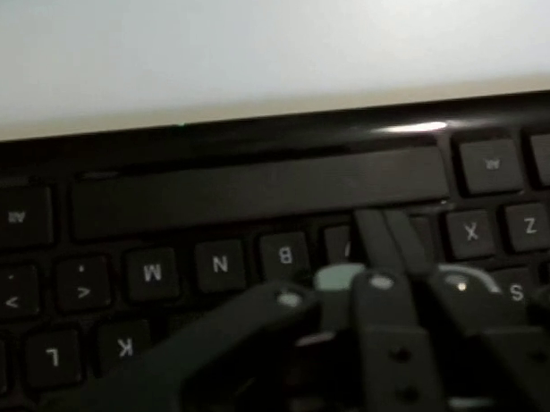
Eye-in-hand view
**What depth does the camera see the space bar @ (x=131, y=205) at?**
19.0 centimetres

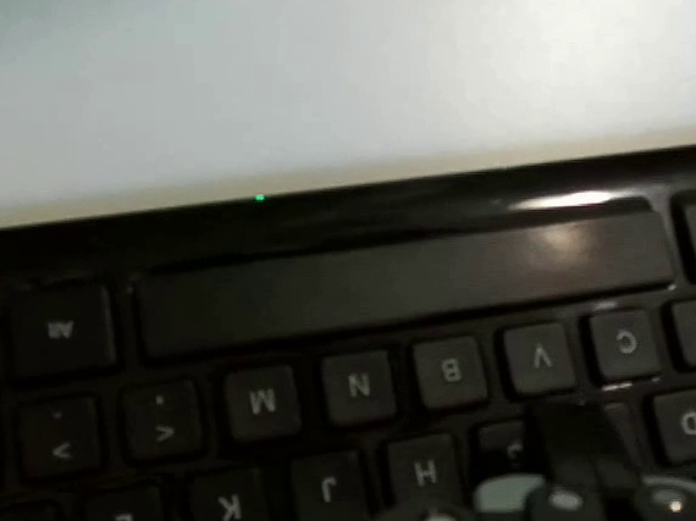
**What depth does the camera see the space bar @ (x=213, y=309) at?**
18.0 centimetres

